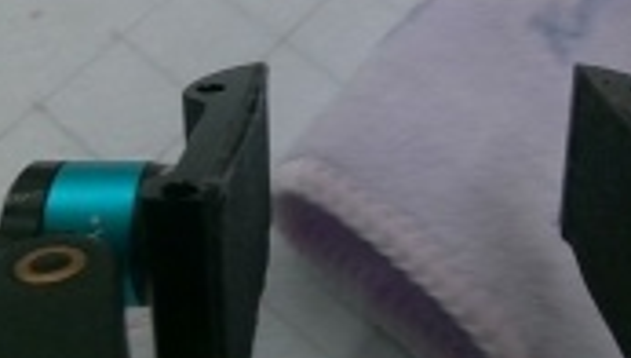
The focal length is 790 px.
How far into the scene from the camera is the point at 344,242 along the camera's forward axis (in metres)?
0.105

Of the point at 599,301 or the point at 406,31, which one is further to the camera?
the point at 406,31

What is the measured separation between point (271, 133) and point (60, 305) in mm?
72

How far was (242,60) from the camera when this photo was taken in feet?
0.484

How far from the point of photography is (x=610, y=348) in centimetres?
9.9

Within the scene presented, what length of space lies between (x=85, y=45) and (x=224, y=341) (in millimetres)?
88

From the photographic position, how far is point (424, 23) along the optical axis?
0.445ft

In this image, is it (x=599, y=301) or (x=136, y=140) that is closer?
(x=599, y=301)

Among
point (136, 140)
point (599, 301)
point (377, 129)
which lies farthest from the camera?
point (136, 140)

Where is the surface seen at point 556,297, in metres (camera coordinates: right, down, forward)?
(0.031, 0.015, 0.101)

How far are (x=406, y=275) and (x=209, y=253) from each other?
3.3cm

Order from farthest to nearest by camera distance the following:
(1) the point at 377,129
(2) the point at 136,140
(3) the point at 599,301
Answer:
1. (2) the point at 136,140
2. (1) the point at 377,129
3. (3) the point at 599,301

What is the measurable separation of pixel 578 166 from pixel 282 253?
0.140 feet

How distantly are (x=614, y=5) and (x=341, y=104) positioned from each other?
0.204 ft

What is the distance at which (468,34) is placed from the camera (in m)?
0.135

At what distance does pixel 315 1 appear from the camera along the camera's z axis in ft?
0.504

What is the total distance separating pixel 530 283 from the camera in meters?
0.102

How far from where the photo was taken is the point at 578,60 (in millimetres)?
135

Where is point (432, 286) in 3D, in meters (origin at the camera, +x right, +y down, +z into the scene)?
(0.014, 0.013, 0.099)

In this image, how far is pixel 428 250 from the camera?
0.333ft

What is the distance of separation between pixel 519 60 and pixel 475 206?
1.42 inches

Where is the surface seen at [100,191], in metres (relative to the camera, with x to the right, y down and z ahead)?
(-0.022, 0.001, 0.081)

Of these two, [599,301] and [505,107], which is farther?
[505,107]
